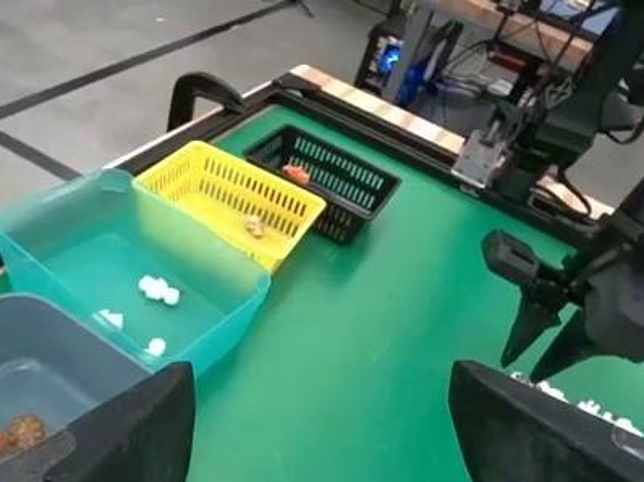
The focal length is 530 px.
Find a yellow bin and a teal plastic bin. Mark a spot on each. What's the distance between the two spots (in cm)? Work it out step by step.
Yellow bin: pixel (211, 183), depth ≈ 56.1 cm
Teal plastic bin: pixel (93, 235), depth ≈ 48.1 cm
Gap in the image plane ≈ 11.8 cm
Depth gap = 56.1 - 48.1 = 8.0 cm
Total distance = sqrt(gap in the image plane^2 + depth gap^2) = sqrt(11.8^2 + 8.0^2) = 14.3 cm
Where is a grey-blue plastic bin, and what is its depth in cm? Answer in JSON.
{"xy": [13, 363], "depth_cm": 36.7}
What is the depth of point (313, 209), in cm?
53.2
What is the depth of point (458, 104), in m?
3.073
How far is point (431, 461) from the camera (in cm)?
41.9
